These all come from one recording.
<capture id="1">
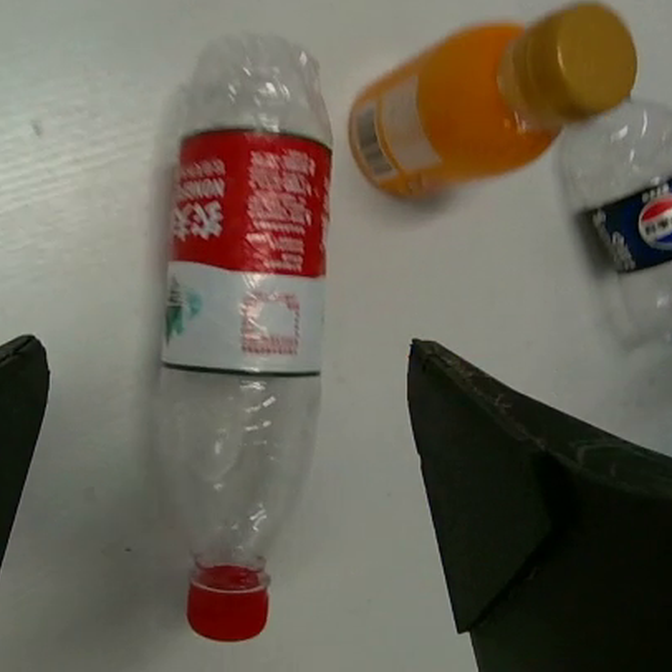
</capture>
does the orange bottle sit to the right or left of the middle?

right

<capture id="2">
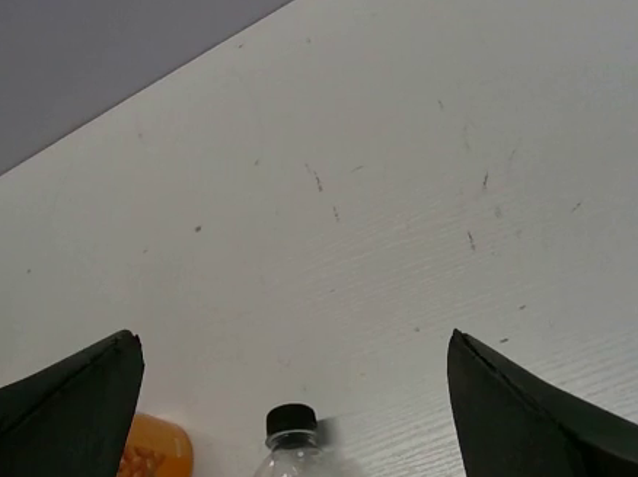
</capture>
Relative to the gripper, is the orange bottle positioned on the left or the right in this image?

left

